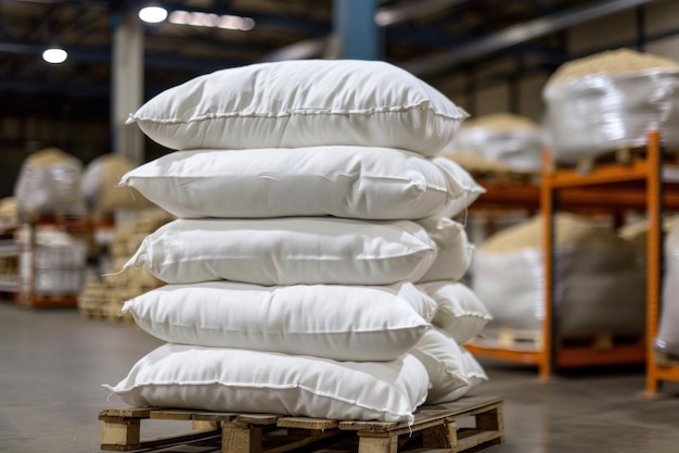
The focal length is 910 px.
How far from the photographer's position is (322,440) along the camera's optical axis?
12.0ft

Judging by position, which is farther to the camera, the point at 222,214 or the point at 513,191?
the point at 513,191

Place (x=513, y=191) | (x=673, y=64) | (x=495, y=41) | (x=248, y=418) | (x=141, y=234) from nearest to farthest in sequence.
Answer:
(x=248, y=418) → (x=673, y=64) → (x=513, y=191) → (x=141, y=234) → (x=495, y=41)

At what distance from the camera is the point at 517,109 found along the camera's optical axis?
1948 cm

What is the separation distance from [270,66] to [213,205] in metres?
0.57

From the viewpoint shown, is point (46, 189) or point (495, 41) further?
point (495, 41)

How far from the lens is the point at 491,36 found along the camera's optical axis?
1584cm

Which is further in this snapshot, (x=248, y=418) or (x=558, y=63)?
(x=558, y=63)

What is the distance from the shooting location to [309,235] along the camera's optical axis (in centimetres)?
318

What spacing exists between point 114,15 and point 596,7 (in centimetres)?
806

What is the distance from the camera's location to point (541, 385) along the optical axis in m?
5.74

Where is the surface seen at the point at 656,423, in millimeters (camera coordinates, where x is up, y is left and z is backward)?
(-934, -1509, -4320)

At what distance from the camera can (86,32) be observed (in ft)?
56.2

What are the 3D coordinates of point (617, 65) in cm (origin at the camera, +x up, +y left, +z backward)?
(99, -172, -562)

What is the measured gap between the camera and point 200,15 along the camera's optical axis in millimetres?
15539

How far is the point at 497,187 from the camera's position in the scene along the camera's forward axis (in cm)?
733

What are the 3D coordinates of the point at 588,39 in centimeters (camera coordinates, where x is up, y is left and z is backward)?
(347, -462, -1688)

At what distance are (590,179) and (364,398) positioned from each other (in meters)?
3.31

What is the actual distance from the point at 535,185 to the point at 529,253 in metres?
1.49

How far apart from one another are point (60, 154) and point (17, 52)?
1827 mm

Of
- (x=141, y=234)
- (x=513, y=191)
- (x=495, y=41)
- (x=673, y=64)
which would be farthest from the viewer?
(x=495, y=41)

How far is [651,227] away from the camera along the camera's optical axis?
17.6 ft

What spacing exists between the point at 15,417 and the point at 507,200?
4.67 metres
